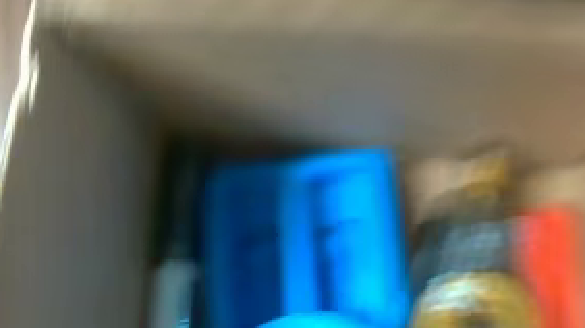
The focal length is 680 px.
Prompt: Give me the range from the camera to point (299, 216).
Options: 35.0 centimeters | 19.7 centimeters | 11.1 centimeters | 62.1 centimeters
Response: 19.7 centimeters

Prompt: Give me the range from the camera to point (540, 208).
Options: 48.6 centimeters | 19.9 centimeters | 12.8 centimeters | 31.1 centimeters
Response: 19.9 centimeters

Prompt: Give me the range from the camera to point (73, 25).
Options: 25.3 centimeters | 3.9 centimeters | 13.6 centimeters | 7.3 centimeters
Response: 13.6 centimeters

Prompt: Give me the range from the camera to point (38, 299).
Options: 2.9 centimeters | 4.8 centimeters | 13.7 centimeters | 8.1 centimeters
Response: 13.7 centimeters

